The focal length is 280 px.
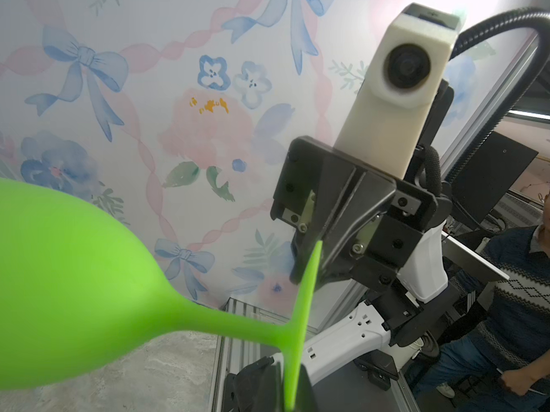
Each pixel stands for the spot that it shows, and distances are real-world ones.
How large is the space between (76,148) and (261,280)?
493 mm

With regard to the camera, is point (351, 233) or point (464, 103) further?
point (464, 103)

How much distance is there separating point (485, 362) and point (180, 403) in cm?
141.0

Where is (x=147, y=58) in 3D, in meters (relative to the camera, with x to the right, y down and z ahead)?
(-0.230, -0.249, 0.530)

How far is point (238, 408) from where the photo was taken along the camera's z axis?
0.41 meters

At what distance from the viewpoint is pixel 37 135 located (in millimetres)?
575

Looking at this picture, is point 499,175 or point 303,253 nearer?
point 303,253

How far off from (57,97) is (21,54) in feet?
0.25

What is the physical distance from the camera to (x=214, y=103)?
55.8cm

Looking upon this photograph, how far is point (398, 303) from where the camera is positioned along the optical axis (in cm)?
43.3

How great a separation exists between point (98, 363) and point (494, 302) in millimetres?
1569

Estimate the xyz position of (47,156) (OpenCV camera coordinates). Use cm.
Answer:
(-46.0, -9.2, 59.2)

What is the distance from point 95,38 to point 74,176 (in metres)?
0.26

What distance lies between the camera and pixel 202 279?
72.4 cm

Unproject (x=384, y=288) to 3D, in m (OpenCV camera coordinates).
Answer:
(0.075, 0.053, 0.185)

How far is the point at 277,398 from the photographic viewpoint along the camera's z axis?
0.07 metres

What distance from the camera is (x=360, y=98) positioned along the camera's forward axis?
0.525ft

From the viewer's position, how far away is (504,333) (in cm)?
115.5

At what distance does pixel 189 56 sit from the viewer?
1.732 feet

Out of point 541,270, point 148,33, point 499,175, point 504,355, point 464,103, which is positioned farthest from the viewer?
point 504,355

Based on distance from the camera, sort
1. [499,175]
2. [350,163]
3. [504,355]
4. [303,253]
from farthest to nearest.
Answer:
[504,355]
[499,175]
[350,163]
[303,253]

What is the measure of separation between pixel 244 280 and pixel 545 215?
1139mm

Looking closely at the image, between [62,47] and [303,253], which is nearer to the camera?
[303,253]
